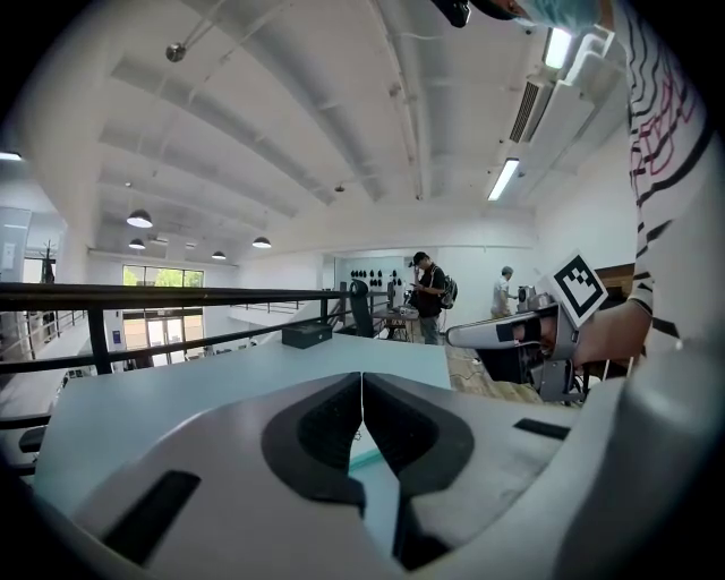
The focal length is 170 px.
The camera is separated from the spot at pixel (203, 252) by 4764mm.
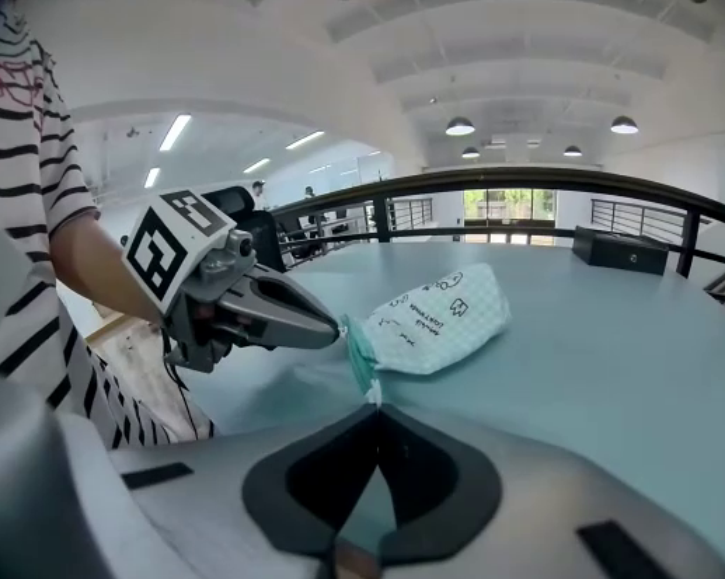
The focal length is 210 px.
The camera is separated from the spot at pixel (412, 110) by 4139mm.
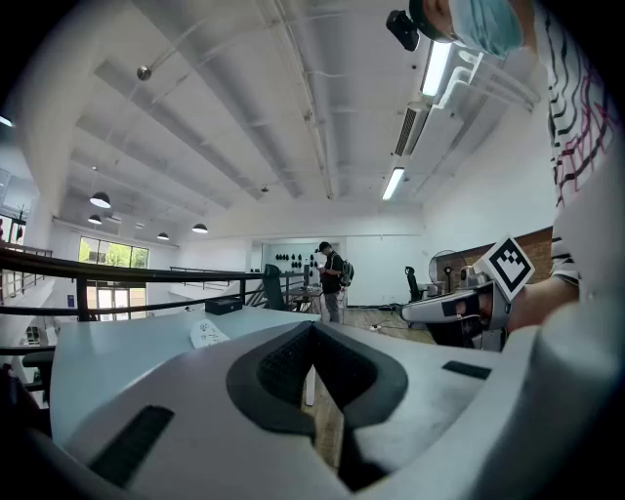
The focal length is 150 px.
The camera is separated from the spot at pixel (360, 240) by 4339mm.
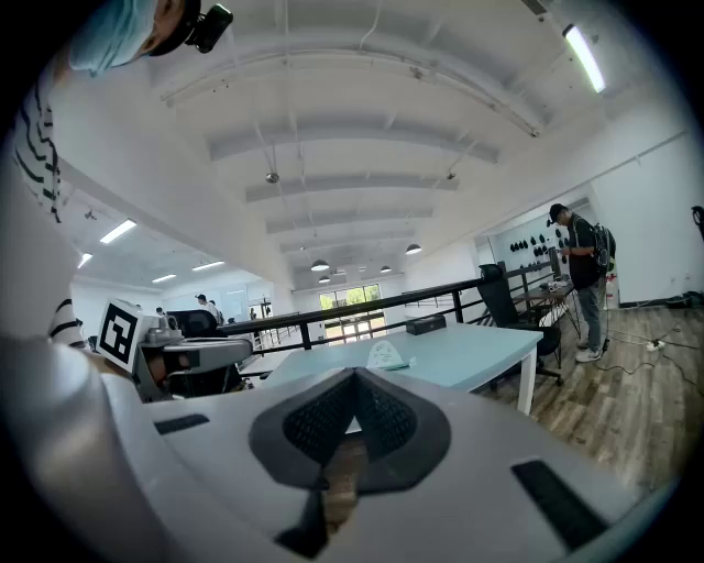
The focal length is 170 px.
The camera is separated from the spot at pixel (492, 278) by 1313mm.
